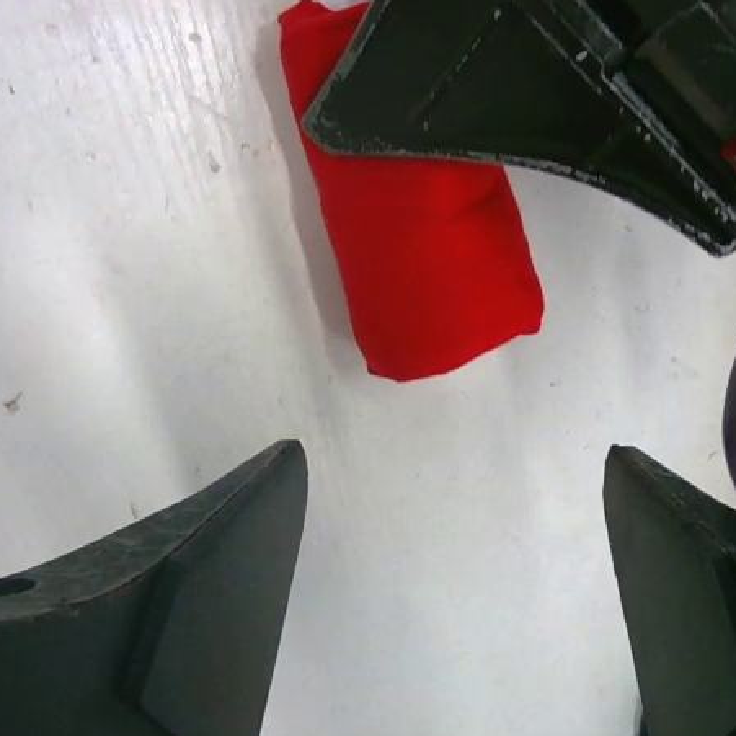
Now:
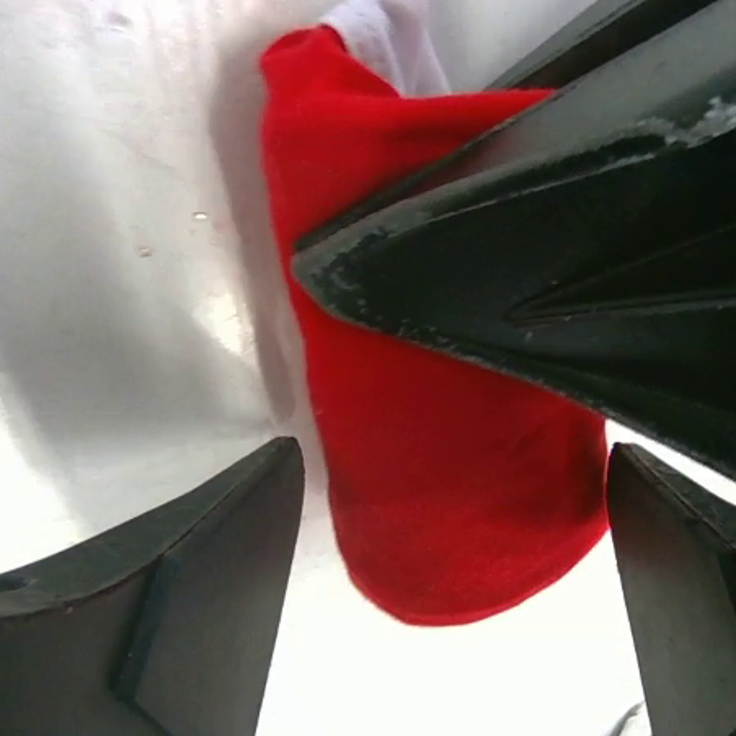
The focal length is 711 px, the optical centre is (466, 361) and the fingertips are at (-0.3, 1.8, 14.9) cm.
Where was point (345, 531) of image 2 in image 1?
[361, 328]
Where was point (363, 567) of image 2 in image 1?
[378, 353]
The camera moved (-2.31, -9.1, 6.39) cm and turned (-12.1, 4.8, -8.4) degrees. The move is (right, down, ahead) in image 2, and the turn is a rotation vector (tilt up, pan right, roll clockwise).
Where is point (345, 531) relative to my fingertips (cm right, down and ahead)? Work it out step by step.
Same point in image 1: (361, 328)
Lens distortion: small
Corrected for the turn = (361, 328) rotated by (12.1, -4.8, 8.4) degrees = (312, 152)
Parallax in y = 152 - 531 = -379 px
Pixels from centre = 152 - 361 = -209 px
Depth = (focal length × move down - pixels from centre × move ahead) / parallax = (711 × (-9.1) - (-209) × 6.39) / (-379) = (-6470.1 - (-1335.51)) / (-379) = -5134.59 / (-379) = 13.5 cm
Right of the camera = (x - centre x) × depth / focal length = (345 - 466) × 13.5 / 711 = -2.3 cm
Down from the camera = (y - centre y) × depth / focal length = (531 - 361) × 13.5 / 711 = 3.2 cm
From the fingertips = (right, down, depth) - fingertips = (-2.3, 3.2, 13.5) - (-0.3, 1.8, 14.9) = (-2.0, 1.4, -1.4) cm
Would closing now pinch that exact spot? maybe
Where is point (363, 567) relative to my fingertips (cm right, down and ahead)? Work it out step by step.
Same point in image 1: (378, 353)
Lens distortion: small
Corrected for the turn = (378, 353) rotated by (12.1, -4.8, 8.4) degrees = (327, 181)
Parallax in y = 181 - 567 = -386 px
Pixels from centre = 181 - 361 = -180 px
Depth = (focal length × move down - pixels from centre × move ahead) / parallax = (711 × (-9.1) - (-180) × 6.39) / (-386) = (-6470.1 - (-1150.2)) / (-386) = -5319.9 / (-386) = 13.8 cm
Right of the camera = (x - centre x) × depth / focal length = (363 - 466) × 13.8 / 711 = -2.0 cm
Down from the camera = (y - centre y) × depth / focal length = (567 - 361) × 13.8 / 711 = 4.0 cm
From the fingertips = (right, down, depth) - fingertips = (-2.0, 4.0, 13.8) - (-0.3, 1.8, 14.9) = (-1.7, 2.2, -1.1) cm
Would closing now pinch that exact spot? yes
